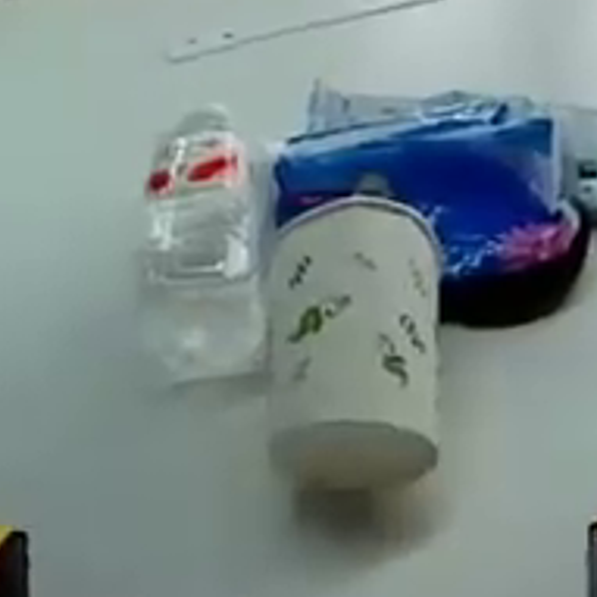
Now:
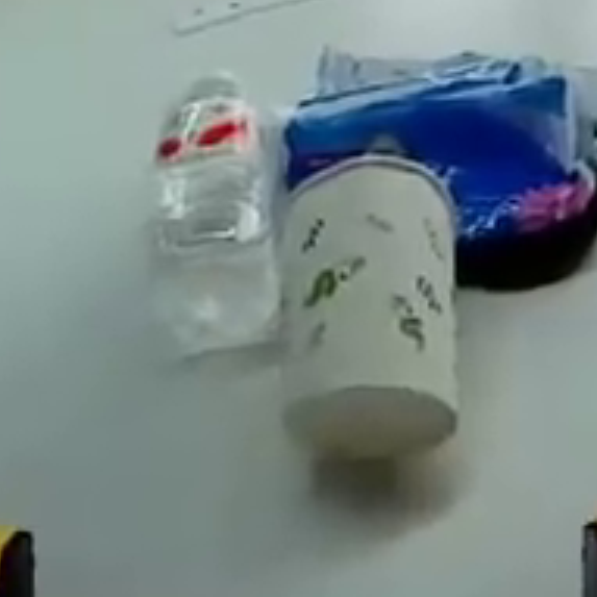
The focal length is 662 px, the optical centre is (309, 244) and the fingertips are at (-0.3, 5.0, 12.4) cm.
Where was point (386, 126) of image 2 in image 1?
[373, 166]
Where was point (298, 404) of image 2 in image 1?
[282, 435]
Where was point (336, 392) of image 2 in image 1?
[319, 425]
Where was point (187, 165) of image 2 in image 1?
[177, 198]
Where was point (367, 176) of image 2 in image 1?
[354, 217]
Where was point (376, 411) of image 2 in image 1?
[359, 444]
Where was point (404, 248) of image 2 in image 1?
[389, 287]
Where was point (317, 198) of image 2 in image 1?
[305, 236]
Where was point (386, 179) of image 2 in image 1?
[373, 220]
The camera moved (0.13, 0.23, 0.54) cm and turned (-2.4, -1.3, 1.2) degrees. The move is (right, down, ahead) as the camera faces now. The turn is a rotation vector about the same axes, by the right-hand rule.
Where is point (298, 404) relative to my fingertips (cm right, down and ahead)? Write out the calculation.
Same point in image 1: (282, 435)
Lens distortion: small
With the camera's turn undone = (282, 435) rotated by (2.4, 1.3, -1.2) degrees = (301, 406)
Shift in x = 301 − 298 = 3 px, too small to triangulate
Depth ≈ 18.7 cm
Right of the camera = (x − centre x) × depth ÷ focal length = (298 − 309) × 18.7 ÷ 662 = -0.3 cm
Down from the camera = (y − centre y) × depth ÷ focal length = (404 − 244) × 18.7 ÷ 662 = 4.5 cm
From the fingertips = (right, down, depth) − fingertips = (-0.3, 4.5, 18.7) − (-0.3, 5.0, 12.4) = (0.0, -0.5, 6.3) cm
Between the fingers? no
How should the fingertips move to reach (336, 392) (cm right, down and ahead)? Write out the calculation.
Same point in image 1: (319, 425)
Lens distortion: small
With the camera's turn undone = (319, 425) rotated by (2.4, 1.3, -1.2) degrees = (337, 395)
Shift in y = 395 − 392 = 3 px, too small to triangulate
Depth ≈ 18.1 cm
Right of the camera = (x − centre x) × depth ÷ focal length = (336 − 309) × 18.1 ÷ 662 = 0.7 cm
Down from the camera = (y − centre y) × depth ÷ focal length = (392 − 244) × 18.1 ÷ 662 = 4.0 cm
From the fingertips = (right, down, depth) − fingertips = (0.7, 4.0, 18.1) − (-0.3, 5.0, 12.4) = (1.0, -1.0, 5.7) cm
Between the fingers? no
